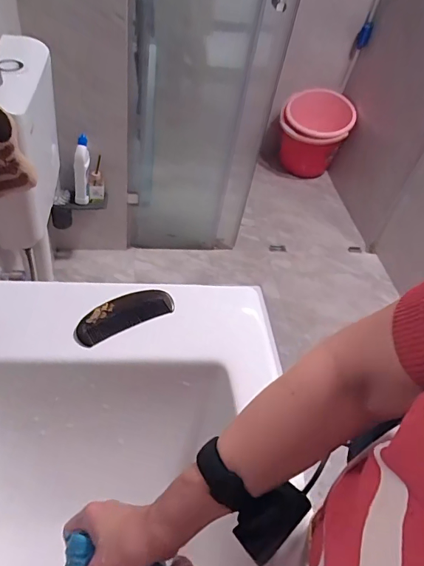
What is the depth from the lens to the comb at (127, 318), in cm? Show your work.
Opposite edges: (74, 336), (170, 295)
Real size across the line of sight: about 14.5 cm
Size in the image = sqrt((170 - 74)^2 + (336 - 295)^2) = 104 px
Focal length: about 420 px
Distance = focal length * real size / size in the image = 420 * 14.5 / 104 = 58.6 cm
